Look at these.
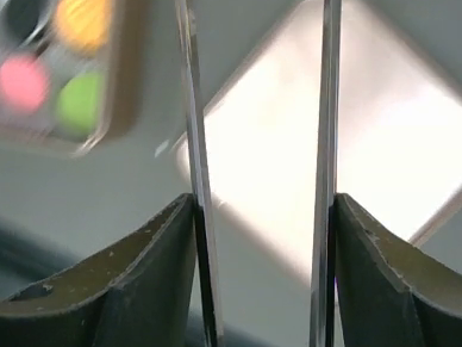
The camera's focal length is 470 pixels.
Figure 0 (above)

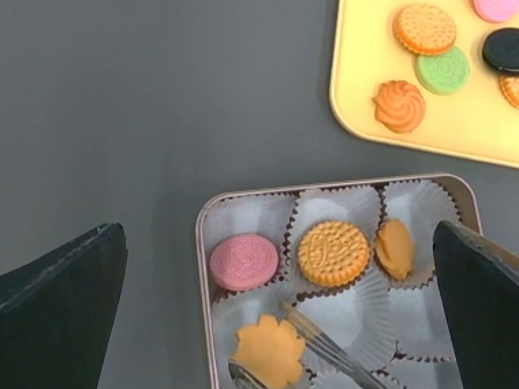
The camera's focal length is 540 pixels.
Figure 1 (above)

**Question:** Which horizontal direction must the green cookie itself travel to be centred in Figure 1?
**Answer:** left

